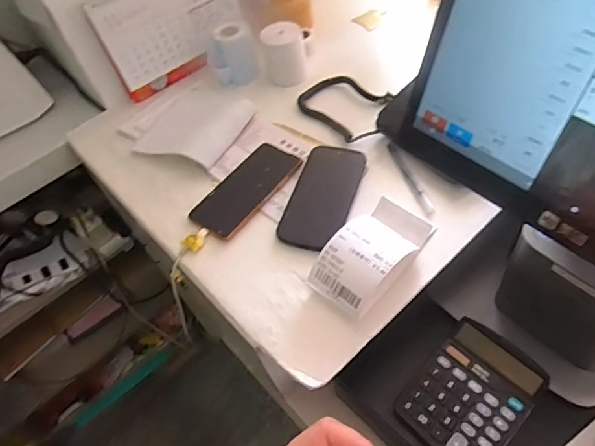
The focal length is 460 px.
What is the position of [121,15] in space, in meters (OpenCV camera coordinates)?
(-0.263, -0.312, 0.725)

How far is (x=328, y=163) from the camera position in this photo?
25.12 inches

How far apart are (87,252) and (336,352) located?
0.703 metres

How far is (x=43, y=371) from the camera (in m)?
1.139

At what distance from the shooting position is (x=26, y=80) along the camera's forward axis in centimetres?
78.2

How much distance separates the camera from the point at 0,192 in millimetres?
750

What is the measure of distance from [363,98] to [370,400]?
458 mm

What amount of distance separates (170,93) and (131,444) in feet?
3.555

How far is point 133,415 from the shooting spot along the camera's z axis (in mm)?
1389

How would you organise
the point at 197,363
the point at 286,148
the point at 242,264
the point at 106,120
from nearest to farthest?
the point at 242,264
the point at 286,148
the point at 106,120
the point at 197,363

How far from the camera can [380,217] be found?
0.569 metres

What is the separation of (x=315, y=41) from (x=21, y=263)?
72.1 cm

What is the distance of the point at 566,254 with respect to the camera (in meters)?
0.436

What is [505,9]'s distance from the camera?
365mm

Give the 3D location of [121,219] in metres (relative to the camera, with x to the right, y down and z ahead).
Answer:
(-0.357, -0.006, 0.971)

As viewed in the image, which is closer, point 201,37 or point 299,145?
point 299,145

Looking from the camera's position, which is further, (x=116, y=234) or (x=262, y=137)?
(x=116, y=234)

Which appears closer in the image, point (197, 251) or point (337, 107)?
point (197, 251)

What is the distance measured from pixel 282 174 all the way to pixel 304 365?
277 millimetres

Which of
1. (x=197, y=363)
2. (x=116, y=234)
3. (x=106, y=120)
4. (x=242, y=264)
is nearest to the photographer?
(x=242, y=264)

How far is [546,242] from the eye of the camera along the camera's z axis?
451mm

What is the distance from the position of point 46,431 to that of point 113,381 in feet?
0.593

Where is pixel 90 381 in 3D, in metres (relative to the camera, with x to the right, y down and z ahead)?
(-0.543, 0.420, 1.246)
